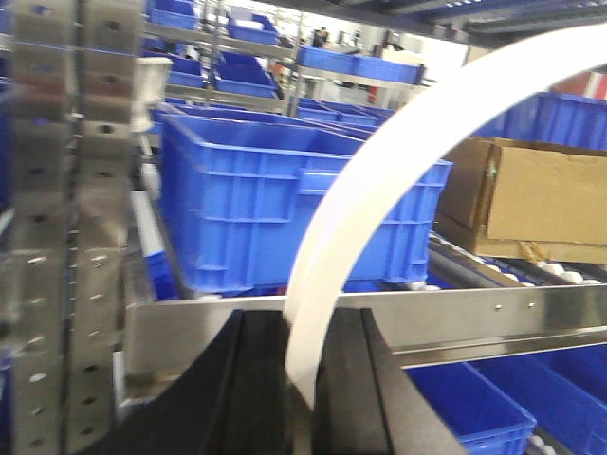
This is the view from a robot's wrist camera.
**Question:** distance from camera to the shelf rail @ (x=454, y=317)?
A. 0.059 meters B. 0.602 meters C. 0.278 meters D. 0.128 meters
**Answer:** B

**Question:** In this image, which is closer: the spot at (x=54, y=164) or the spot at (x=312, y=142)?
A. the spot at (x=312, y=142) B. the spot at (x=54, y=164)
**Answer:** B

**Question:** The spot at (x=512, y=435) vs the spot at (x=187, y=378): is the first one farther from the camera?
A. Yes B. No
**Answer:** A

